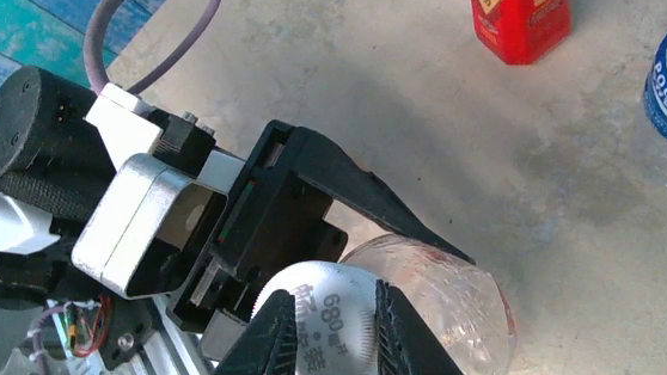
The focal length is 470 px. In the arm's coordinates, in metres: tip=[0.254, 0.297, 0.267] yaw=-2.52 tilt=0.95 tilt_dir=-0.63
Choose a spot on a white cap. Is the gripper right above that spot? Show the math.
White cap: at (335, 294)
Where the gripper would land: (355, 316)
Error right in the picture ≈ -0.004 m
Error up in the picture ≈ 0.004 m
Picture right, in the arm's axes = (cos(yaw), sin(yaw)) = (cos(-2.52), sin(-2.52)) = (-0.813, -0.582)
Picture up, in the arm's axes = (-sin(yaw), cos(yaw)) = (0.582, -0.813)
Move = error right × picture right + error up × picture up = -0.004 × (-0.813, -0.582) + 0.004 × (0.582, -0.813) = (0.006, -0.001) m
Goal = tip + move = (0.254, 0.297) + (0.006, -0.001) = (0.260, 0.296) m
Distance to move = √(0.006² + (-0.001)²) = 0.006 m
Lined up (within 0.02 m)? 0.006 < 0.02, so yes
